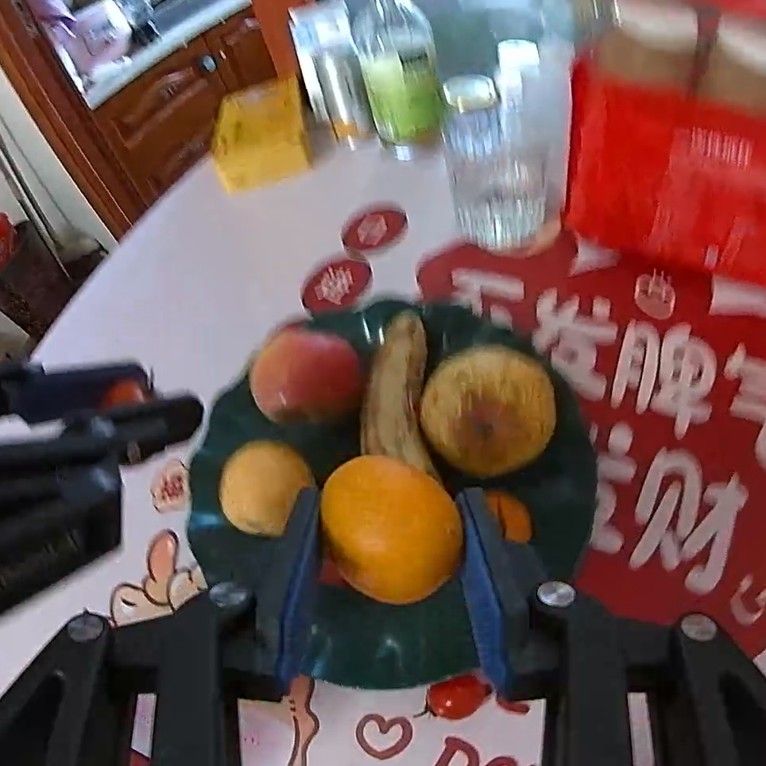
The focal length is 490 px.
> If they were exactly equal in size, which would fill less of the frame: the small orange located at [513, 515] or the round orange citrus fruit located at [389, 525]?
the small orange
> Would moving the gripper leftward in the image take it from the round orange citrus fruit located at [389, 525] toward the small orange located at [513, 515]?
no
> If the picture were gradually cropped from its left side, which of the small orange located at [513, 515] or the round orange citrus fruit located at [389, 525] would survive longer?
the small orange
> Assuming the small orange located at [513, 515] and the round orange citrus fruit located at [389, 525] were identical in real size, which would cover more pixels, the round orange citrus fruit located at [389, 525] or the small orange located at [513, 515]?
the round orange citrus fruit
